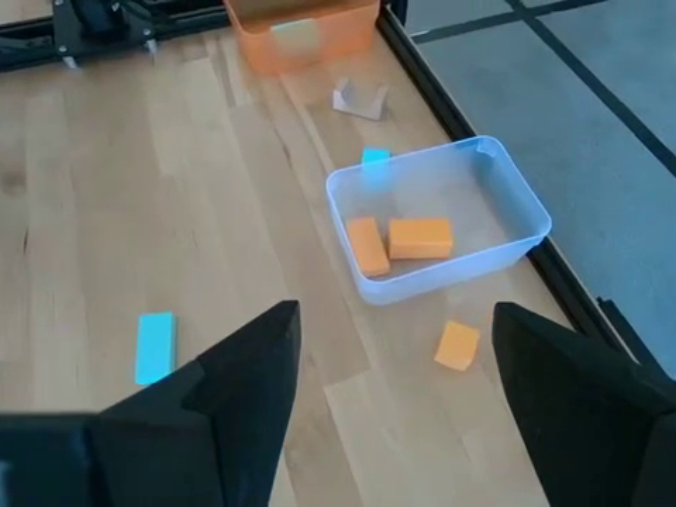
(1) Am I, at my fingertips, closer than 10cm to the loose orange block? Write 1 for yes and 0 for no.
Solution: 0
